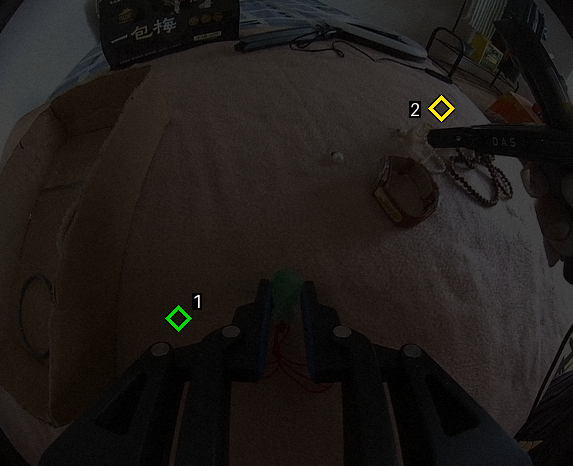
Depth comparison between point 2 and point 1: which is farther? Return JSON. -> {"value": "point 2"}
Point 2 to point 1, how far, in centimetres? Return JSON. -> {"value_cm": 41.8}
